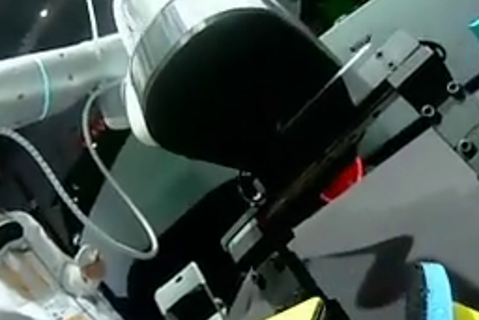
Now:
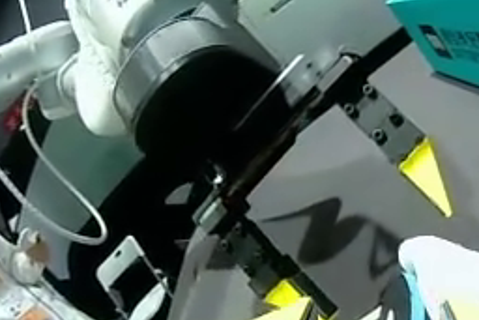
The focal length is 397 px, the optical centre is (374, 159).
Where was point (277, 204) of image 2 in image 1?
[336, 242]
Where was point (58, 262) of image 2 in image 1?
[115, 280]
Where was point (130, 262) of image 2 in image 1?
[190, 289]
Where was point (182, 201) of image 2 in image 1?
hidden
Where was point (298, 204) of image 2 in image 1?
[361, 242]
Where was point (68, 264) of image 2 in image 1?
[127, 284]
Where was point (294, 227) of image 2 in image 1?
[354, 266]
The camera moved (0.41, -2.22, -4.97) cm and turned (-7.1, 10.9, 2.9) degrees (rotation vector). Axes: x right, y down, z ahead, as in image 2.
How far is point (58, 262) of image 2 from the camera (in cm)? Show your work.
In image 1: (115, 280)
Lens distortion: too large to triangulate
Depth by eye: about 233.5 cm
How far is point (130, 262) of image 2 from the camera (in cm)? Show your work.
In image 1: (190, 289)
Lens distortion: too large to triangulate
Depth by eye: about 203.5 cm
